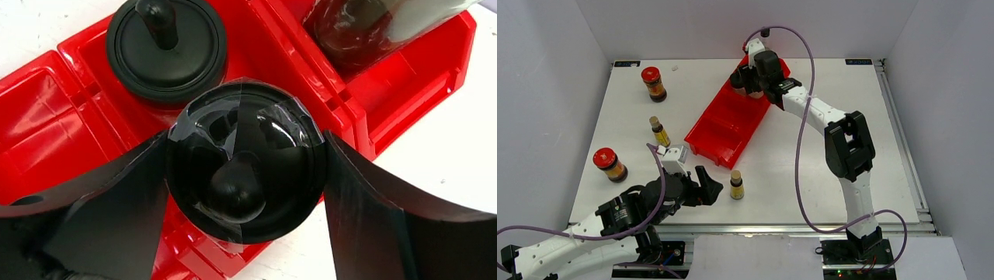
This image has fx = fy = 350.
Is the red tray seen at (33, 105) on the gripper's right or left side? left
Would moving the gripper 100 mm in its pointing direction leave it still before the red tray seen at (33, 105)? no
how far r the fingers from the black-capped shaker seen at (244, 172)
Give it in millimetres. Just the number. 36
